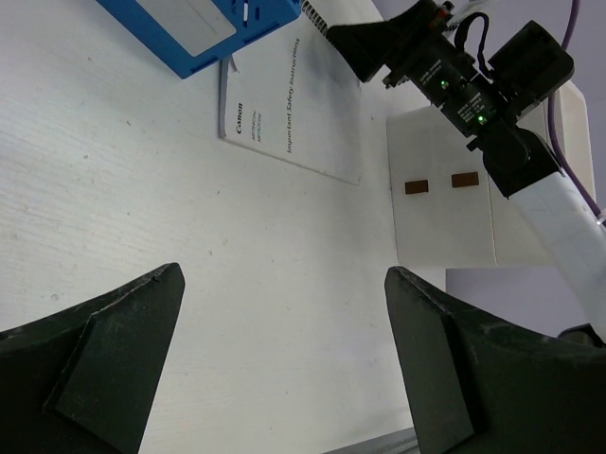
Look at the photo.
**Which is nearer to us in this shot, the surface at (337, 253) or the surface at (383, 127)?**
The surface at (337, 253).

**Estimate how far from the lens the surface at (129, 55) is. Roughly is fine.**
It's about 28 centimeters away.

**Distance to the surface at (579, 320) exceeds distance to the surface at (530, 44) by how much? Roughly is fine.**
It's 38 centimeters farther away.

**How far does the surface at (355, 350) lie from the point of view of this shot? Roughly is fine.**
About 50 centimeters from the camera.

